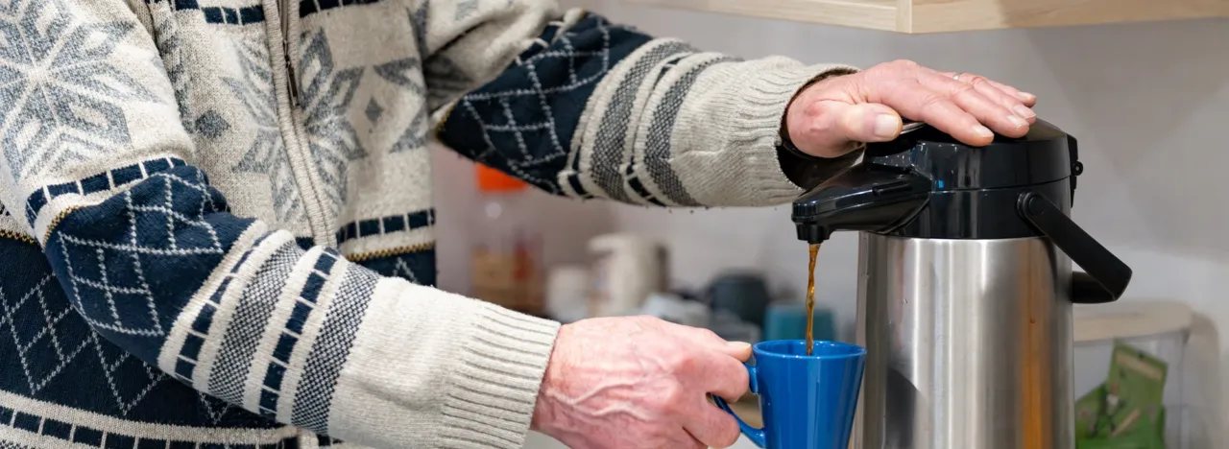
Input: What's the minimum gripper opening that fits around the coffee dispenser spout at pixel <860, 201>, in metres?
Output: 0.04 m
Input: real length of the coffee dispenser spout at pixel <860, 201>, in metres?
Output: 0.10 m
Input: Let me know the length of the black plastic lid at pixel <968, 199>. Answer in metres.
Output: 0.23 m
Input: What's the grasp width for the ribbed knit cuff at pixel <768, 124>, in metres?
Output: 0.10 m
